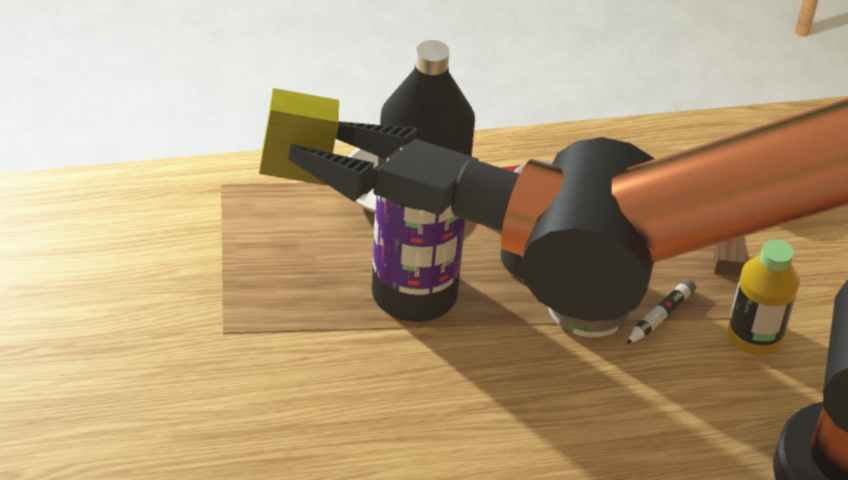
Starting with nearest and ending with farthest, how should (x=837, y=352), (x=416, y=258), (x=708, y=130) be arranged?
(x=837, y=352)
(x=416, y=258)
(x=708, y=130)

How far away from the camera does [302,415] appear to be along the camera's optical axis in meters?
1.71

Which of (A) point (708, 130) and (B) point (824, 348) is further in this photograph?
(A) point (708, 130)

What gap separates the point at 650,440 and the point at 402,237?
0.996ft

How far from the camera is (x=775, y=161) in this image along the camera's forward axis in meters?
1.40

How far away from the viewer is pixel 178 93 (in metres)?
3.12

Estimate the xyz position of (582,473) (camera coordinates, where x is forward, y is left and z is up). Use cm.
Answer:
(167.7, -14.7, -21.7)

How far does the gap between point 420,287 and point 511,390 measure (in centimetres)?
13.4

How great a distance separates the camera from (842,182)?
54.40 inches

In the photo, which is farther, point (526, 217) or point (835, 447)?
point (835, 447)

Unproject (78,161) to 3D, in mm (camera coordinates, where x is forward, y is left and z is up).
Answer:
(2989, 572, 130)

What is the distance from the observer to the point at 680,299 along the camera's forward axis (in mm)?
1823

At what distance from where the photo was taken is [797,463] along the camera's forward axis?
1.66m

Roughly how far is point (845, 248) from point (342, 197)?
21.06 inches

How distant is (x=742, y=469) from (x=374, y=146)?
464 mm

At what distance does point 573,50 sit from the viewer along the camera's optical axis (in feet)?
10.72

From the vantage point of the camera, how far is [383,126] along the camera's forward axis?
63.15 inches
